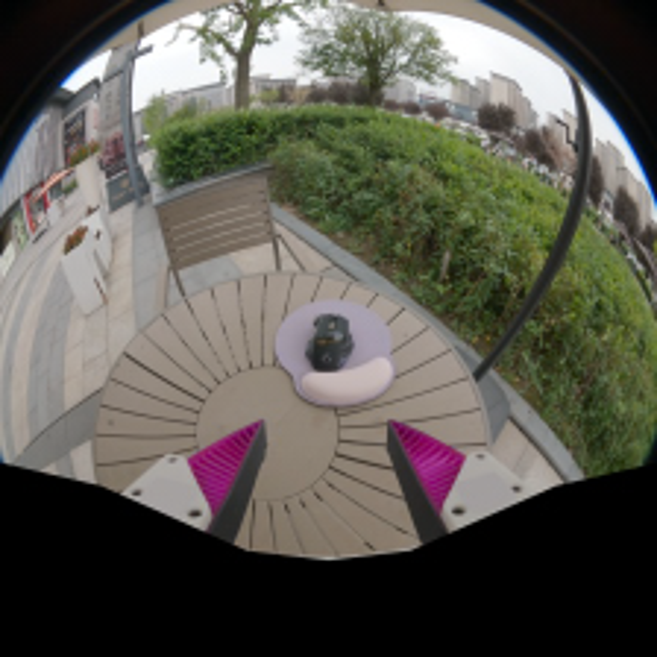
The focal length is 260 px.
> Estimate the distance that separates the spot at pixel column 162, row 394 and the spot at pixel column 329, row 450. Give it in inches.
13.2 inches
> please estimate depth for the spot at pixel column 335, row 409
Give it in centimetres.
42.1 centimetres
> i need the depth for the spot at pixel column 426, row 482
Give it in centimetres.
8.7 centimetres
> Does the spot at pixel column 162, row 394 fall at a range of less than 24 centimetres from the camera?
no
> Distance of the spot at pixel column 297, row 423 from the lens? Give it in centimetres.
39.9 centimetres
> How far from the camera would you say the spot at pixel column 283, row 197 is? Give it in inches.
100.9 inches
